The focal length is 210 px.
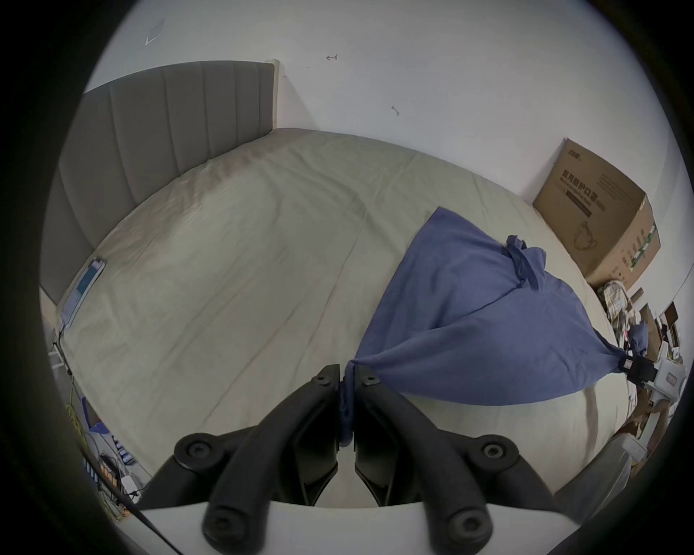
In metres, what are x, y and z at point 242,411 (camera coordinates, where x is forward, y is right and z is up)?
(0.142, -0.094, -0.118)

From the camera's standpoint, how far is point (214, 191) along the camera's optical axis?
0.357m

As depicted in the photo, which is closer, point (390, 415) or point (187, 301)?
point (390, 415)

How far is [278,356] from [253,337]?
1.33 inches

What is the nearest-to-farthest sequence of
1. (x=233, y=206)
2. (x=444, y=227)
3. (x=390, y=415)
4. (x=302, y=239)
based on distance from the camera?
(x=390, y=415) < (x=302, y=239) < (x=233, y=206) < (x=444, y=227)

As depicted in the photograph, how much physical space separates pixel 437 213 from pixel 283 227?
313 mm

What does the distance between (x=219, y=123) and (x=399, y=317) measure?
31.12 inches

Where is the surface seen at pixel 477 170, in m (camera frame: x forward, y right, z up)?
(0.826, 0.671, 0.559)

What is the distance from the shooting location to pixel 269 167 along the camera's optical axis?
1.480 ft

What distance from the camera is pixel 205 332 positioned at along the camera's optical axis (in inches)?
7.15

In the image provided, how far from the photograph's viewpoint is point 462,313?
240 millimetres

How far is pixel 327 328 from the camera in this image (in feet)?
0.689

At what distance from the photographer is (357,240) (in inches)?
12.12

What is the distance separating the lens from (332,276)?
0.256 metres

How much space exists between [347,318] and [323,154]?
0.547 m

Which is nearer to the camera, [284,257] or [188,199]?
[284,257]

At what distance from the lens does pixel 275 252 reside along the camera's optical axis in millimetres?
269

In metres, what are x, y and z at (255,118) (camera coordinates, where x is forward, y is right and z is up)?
(0.639, -0.391, 0.682)

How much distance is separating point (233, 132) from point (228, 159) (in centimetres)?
21.3

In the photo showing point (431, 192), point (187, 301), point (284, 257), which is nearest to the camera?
point (187, 301)

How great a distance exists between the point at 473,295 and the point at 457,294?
3.1 cm

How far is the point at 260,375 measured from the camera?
0.549 feet
